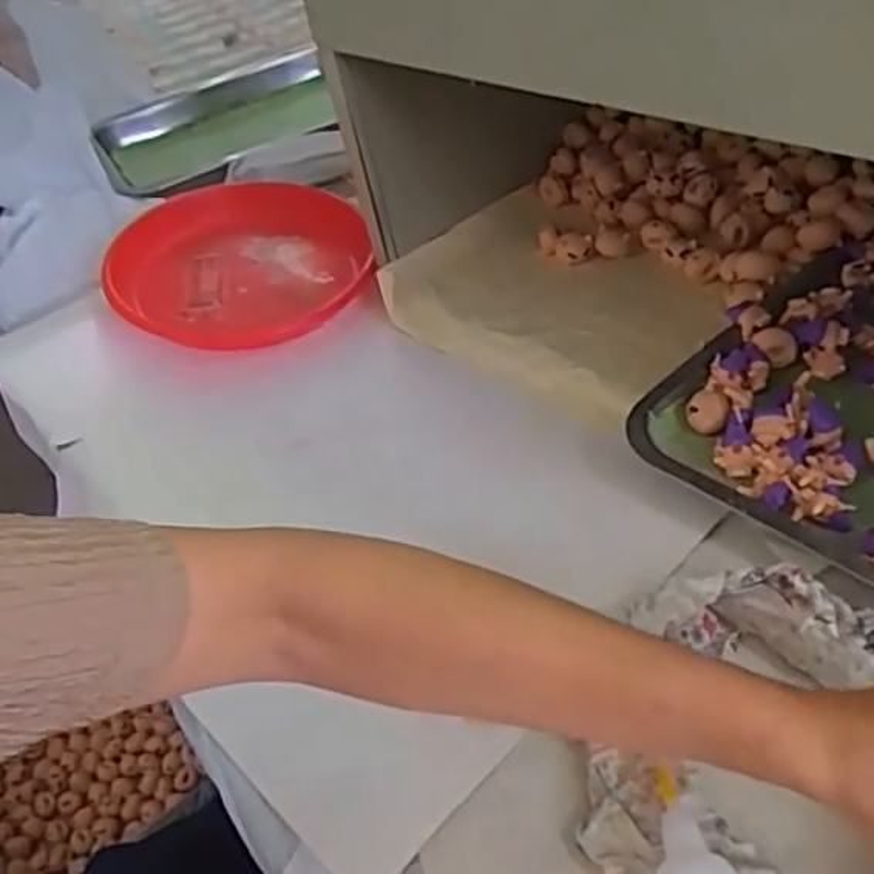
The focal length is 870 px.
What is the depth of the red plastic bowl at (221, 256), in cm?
82.6
